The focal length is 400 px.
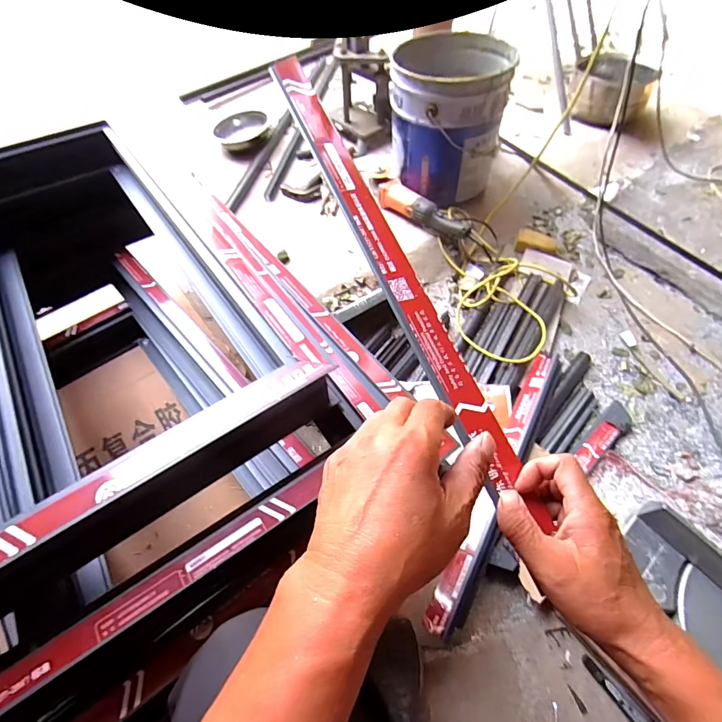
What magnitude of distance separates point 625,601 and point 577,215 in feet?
3.897

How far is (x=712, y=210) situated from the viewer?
48.20 inches

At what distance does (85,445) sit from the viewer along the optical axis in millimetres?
705

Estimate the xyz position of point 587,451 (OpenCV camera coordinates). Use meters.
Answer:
(0.458, 0.183, 0.802)

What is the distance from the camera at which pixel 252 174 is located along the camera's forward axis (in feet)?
3.954

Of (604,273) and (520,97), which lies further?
(520,97)

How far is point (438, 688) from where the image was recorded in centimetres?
61.1

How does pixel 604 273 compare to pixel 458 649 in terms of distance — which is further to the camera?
pixel 604 273

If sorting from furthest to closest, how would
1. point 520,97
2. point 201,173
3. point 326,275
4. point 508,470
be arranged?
point 520,97 > point 201,173 > point 326,275 > point 508,470

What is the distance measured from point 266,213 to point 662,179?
4.084 ft

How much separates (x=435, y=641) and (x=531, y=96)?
175.5 centimetres

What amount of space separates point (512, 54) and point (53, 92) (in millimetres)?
1659

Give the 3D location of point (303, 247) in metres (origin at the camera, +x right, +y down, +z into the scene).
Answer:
(-0.149, -0.294, 1.030)

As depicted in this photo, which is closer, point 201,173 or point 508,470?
point 508,470

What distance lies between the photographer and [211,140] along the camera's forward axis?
131.2 centimetres

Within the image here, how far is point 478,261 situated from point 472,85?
1.296 feet

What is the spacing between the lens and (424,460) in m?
0.239

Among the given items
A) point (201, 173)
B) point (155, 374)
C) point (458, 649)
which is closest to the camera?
point (458, 649)

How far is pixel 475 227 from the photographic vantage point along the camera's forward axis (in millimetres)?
1053

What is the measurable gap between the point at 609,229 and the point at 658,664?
46.28 inches

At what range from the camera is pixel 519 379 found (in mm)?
869

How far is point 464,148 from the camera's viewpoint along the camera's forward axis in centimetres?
95.2

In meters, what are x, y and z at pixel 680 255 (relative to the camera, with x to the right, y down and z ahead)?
(0.873, -0.287, 1.086)
